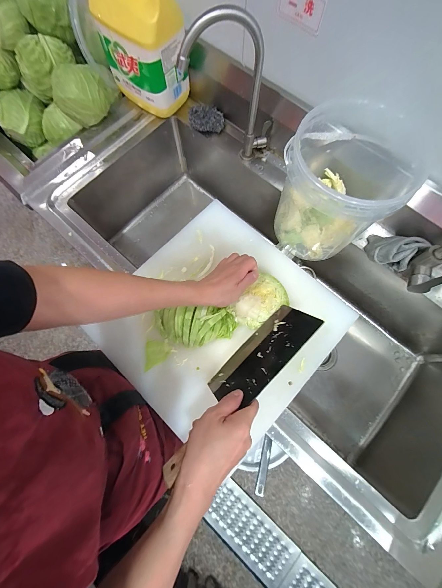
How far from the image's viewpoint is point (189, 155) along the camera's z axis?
0.872m

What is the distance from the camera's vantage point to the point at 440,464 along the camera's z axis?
0.523m

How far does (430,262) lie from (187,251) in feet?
1.741

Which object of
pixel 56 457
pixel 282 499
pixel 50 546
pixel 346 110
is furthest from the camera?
pixel 282 499

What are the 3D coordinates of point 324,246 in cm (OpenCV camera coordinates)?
(24.9, -11.5, 58.2)

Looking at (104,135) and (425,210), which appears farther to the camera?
(104,135)

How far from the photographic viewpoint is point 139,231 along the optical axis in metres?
0.904

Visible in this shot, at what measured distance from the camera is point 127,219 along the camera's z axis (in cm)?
87.2

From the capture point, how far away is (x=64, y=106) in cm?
63.3

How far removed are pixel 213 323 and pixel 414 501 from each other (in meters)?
0.552

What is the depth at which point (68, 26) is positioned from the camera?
2.021ft

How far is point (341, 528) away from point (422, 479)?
3.107ft

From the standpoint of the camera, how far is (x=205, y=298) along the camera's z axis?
1.368ft

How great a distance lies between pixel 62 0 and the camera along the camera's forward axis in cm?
56.0

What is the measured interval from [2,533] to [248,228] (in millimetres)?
576

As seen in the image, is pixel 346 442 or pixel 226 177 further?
pixel 226 177

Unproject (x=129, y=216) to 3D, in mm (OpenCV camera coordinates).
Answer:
(-328, -277, 870)

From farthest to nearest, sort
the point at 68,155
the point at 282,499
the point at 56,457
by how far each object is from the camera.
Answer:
the point at 282,499
the point at 68,155
the point at 56,457

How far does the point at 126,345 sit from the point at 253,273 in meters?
0.318

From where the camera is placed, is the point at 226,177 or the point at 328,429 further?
the point at 226,177

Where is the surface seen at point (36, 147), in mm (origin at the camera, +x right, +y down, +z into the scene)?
(-605, -482, 797)

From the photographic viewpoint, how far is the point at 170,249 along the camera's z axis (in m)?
0.572
